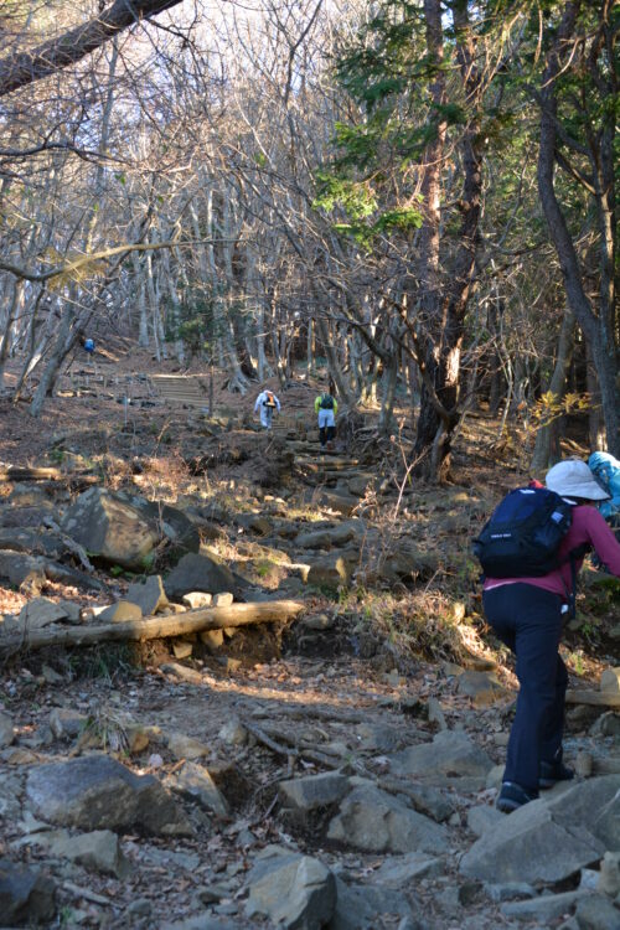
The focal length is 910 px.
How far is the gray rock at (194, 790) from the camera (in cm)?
449.6
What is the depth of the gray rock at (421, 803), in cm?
470.7
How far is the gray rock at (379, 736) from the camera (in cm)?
572.3
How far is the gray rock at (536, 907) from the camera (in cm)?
340.8
